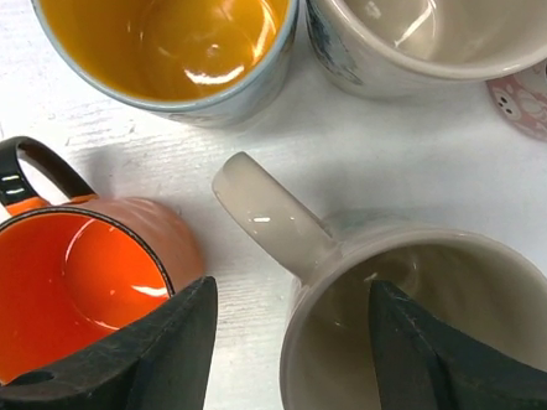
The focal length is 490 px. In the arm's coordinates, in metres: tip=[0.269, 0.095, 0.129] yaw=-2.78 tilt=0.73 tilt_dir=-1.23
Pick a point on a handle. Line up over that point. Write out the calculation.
Handle: pixel (270, 214)
Spot straight below the gripper: (292, 290)
Offset right in the picture ≈ -0.008 m
Offset up in the picture ≈ 0.022 m
Picture right, in the arm's axes = (cos(yaw), sin(yaw)) = (cos(-2.78), sin(-2.78)) = (-0.935, -0.354)
Picture up, in the arm's axes = (-sin(yaw), cos(yaw)) = (0.354, -0.935)
Move = offset right × picture right + offset up × picture up = -0.008 × (-0.935, -0.354) + 0.022 × (0.354, -0.935) = (0.015, -0.018) m
Target = tip + move = (0.269, 0.095) + (0.015, -0.018) = (0.284, 0.077) m
Distance to move = √(0.015² + (-0.018)²) = 0.023 m
Lined up before the move (within 0.02 m)? 0.023 ≥ 0.02, so no
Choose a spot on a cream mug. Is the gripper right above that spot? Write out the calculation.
Cream mug: pixel (342, 400)
Spot straight below the gripper: (292, 290)
Offset right in the picture ≈ 0.021 m
Offset up in the picture ≈ -0.056 m
Picture right, in the arm's axes = (cos(yaw), sin(yaw)) = (cos(-2.78), sin(-2.78)) = (-0.935, -0.354)
Picture up, in the arm's axes = (-sin(yaw), cos(yaw)) = (0.354, -0.935)
Move = offset right × picture right + offset up × picture up = 0.021 × (-0.935, -0.354) + (-0.056) × (0.354, -0.935) = (-0.039, 0.045) m
Target = tip + move = (0.269, 0.095) + (-0.039, 0.045) = (0.230, 0.140) m
Distance to move = √((-0.039)² + 0.045²) = 0.060 m
Lined up (within 0.02 m)? 0.060 ≥ 0.02, so no
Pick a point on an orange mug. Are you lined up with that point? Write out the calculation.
Orange mug: pixel (61, 276)
Spot straight below the gripper: (292, 290)
Offset right in the picture ≈ -0.124 m
Offset up in the picture ≈ -0.024 m, after correcting for the viewing angle (in raw pixels, the point is above the landing spot)
Picture right, in the arm's axes = (cos(yaw), sin(yaw)) = (cos(-2.78), sin(-2.78)) = (-0.935, -0.354)
Picture up, in the arm's axes = (-sin(yaw), cos(yaw)) = (0.354, -0.935)
Move = offset right × picture right + offset up × picture up = -0.124 × (-0.935, -0.354) + (-0.024) × (0.354, -0.935) = (0.107, 0.066) m
Target = tip + move = (0.269, 0.095) + (0.107, 0.066) = (0.376, 0.161) m
Distance to move = √(0.107² + 0.066²) = 0.126 m
Lined up (within 0.02 m)? 0.126 ≥ 0.02, so no
